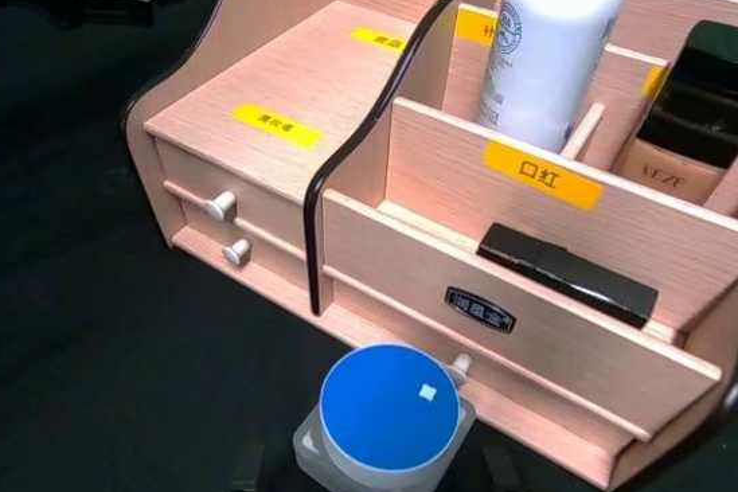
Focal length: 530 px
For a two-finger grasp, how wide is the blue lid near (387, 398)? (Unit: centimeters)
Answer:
approx. 5.2 cm
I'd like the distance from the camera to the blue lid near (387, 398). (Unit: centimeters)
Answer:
approx. 20.3 cm
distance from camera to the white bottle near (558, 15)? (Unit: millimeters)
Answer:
approx. 189 mm
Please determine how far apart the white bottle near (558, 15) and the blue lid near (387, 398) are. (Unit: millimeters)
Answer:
approx. 154 mm
